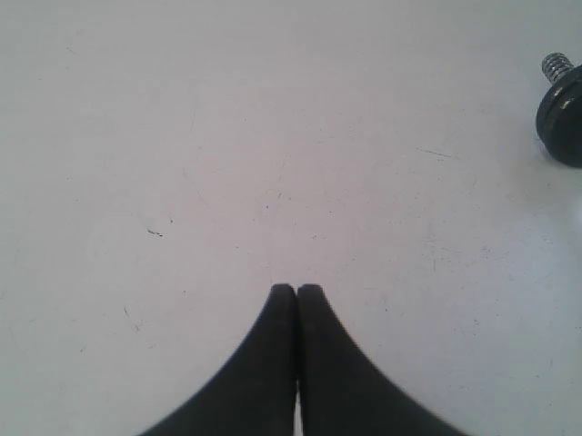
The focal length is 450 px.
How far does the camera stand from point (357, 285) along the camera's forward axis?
33.6 centimetres

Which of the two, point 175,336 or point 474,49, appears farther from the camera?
point 474,49

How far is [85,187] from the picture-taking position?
389 millimetres

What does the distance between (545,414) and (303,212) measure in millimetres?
215

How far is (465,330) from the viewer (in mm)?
314

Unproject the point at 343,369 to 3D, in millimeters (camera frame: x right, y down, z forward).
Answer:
(9, 29, 77)

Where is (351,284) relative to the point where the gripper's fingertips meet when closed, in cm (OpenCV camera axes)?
(4.5, 3.4, 21.7)

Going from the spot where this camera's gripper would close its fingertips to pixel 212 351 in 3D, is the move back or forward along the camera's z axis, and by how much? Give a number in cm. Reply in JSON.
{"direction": "forward", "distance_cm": 17.9}

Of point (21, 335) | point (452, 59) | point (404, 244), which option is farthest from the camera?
point (452, 59)

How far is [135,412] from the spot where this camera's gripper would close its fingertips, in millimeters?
207

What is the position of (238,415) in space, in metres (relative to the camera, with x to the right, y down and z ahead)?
(-0.007, 0.030, 0.063)

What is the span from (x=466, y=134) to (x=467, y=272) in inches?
6.53

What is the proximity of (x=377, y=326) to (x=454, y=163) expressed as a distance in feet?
0.618

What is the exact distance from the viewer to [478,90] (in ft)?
1.657

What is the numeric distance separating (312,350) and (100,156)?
0.381 meters

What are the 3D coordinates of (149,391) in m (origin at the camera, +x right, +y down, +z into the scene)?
(-0.087, 0.122, 0.283)

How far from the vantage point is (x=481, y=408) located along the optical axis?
279 mm

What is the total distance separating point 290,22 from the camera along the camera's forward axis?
57.8 centimetres

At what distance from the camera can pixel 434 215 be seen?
0.381m

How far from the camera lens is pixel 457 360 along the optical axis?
300 millimetres

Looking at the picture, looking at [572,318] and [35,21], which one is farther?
[35,21]

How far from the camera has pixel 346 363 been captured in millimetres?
79

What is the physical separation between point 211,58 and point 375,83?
0.626ft

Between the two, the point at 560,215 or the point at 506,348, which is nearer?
the point at 506,348

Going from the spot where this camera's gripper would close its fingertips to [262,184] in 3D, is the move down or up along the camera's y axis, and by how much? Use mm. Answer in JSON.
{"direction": "up", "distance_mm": 43}

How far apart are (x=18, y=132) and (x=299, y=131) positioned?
26.9 centimetres

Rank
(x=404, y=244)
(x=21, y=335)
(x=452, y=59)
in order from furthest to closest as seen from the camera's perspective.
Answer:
1. (x=452, y=59)
2. (x=404, y=244)
3. (x=21, y=335)
